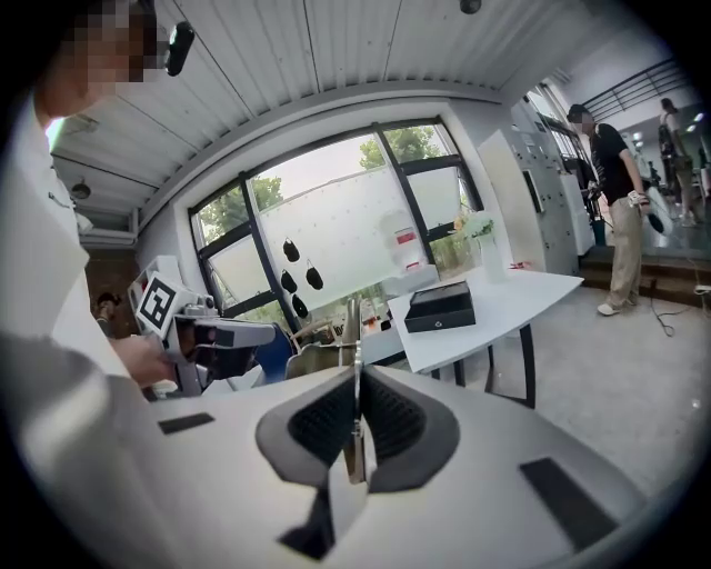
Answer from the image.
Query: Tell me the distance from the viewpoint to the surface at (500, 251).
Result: About 1.69 m
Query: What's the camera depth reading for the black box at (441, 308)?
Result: About 0.62 m
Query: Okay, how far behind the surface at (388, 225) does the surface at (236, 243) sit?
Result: About 0.51 m
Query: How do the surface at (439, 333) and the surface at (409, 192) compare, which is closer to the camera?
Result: The surface at (439, 333)
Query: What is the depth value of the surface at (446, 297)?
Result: About 0.60 m
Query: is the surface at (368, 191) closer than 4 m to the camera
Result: Yes
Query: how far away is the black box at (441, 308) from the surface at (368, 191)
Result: About 1.62 m
